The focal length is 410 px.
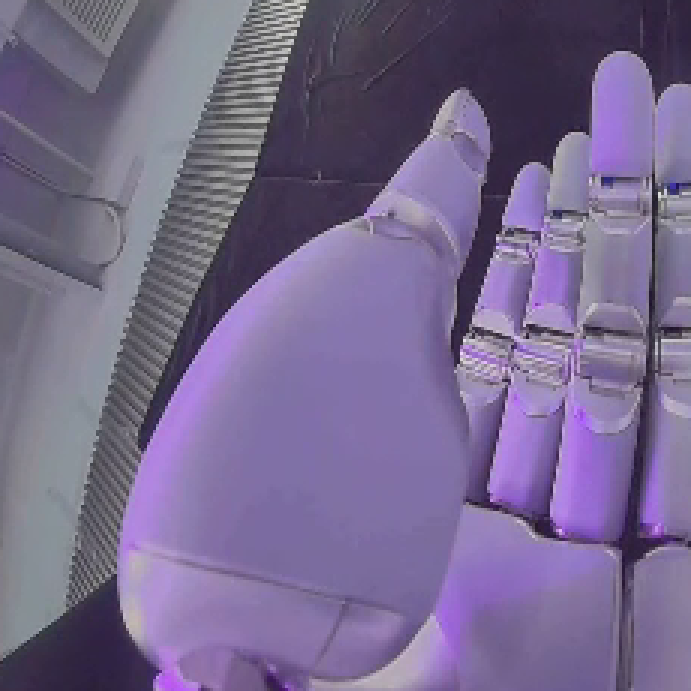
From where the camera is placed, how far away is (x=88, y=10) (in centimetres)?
157.6

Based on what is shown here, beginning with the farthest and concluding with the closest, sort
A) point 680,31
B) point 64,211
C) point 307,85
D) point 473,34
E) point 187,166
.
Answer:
point 64,211 → point 187,166 → point 307,85 → point 473,34 → point 680,31

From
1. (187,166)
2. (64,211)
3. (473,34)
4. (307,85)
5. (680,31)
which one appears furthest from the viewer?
(64,211)

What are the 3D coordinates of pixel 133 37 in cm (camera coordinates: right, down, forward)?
(-120.1, -126.9, 180.2)

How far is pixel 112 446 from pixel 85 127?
4.360 feet

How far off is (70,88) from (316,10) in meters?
1.439

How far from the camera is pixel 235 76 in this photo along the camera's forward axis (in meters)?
1.433

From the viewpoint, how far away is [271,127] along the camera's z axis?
118.8cm

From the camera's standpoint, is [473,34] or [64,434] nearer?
[473,34]

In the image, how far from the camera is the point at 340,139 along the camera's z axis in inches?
39.95

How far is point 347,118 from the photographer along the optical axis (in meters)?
1.013

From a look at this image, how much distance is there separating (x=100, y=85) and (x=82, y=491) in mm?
1597

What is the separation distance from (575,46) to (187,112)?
1.541 m

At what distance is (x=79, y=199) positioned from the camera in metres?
1.889

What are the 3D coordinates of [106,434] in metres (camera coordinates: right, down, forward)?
(-0.963, 0.306, 1.513)

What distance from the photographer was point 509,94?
75.4 centimetres

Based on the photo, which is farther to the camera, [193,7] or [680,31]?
[193,7]

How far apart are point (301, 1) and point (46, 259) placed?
1.521 meters

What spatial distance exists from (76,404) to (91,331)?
268 mm

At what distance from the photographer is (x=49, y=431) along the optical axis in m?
1.725

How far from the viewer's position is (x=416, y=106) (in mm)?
890

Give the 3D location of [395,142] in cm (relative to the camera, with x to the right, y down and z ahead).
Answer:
(11.3, -38.7, 91.2)

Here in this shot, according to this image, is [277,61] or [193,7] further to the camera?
[193,7]
